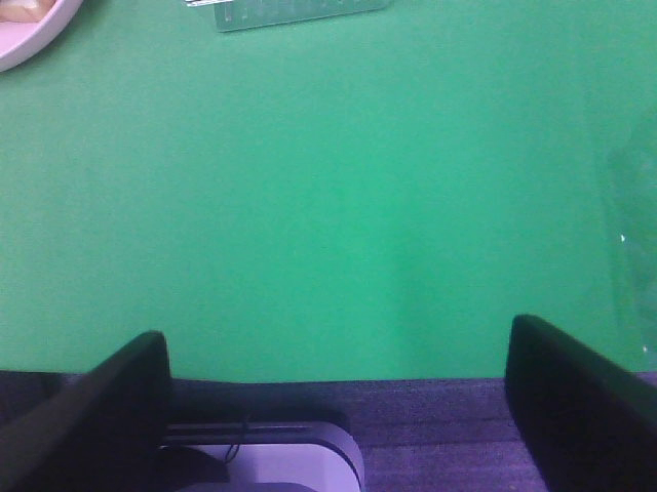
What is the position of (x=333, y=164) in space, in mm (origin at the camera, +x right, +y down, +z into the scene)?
(3, -41, 327)

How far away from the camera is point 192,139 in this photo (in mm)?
342

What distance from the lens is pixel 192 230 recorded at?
1.095ft

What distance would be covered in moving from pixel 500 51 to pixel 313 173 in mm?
139

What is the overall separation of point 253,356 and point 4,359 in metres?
0.17

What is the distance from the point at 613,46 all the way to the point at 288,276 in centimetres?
24.3

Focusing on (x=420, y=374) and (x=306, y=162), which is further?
(x=306, y=162)

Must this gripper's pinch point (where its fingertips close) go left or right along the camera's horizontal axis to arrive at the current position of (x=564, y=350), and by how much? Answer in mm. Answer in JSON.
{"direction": "right", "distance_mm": 45}

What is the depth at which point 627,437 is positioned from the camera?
7.6 cm

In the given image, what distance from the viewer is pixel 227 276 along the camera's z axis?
0.33 metres

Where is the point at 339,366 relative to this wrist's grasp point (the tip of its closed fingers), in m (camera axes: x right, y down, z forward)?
(0.006, 0.052, 0.190)

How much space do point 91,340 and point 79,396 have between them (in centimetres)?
27.0

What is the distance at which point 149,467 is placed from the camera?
0.11 meters

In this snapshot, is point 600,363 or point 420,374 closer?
point 600,363

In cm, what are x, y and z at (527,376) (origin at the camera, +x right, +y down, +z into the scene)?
(4.2, 3.1, 10.9)

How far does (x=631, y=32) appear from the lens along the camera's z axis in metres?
0.32

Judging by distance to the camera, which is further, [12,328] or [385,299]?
[12,328]

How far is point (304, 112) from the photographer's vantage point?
33.5cm

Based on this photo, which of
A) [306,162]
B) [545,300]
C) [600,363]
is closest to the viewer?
[600,363]

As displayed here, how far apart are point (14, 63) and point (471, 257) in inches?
12.86

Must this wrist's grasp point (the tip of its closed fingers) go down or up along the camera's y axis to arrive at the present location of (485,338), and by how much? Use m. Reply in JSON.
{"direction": "down", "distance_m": 0.034}

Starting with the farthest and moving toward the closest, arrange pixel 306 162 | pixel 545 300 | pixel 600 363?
pixel 306 162 > pixel 545 300 > pixel 600 363

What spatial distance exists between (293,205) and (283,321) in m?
0.07

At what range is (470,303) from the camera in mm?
305

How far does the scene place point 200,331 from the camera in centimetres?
32.4

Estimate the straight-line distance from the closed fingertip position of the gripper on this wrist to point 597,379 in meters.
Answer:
0.06

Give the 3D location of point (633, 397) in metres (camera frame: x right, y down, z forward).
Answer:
(0.049, 0.027, 0.082)
